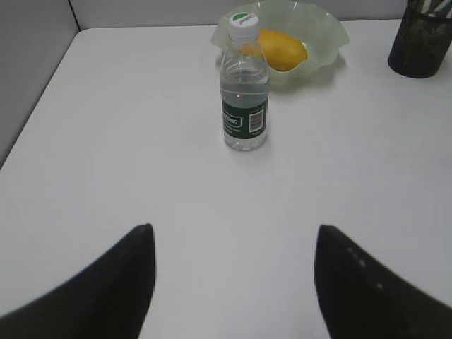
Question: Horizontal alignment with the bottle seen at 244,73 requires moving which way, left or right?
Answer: Right

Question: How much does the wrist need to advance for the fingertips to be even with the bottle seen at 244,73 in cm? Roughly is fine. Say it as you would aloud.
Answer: Twenty-nine centimetres

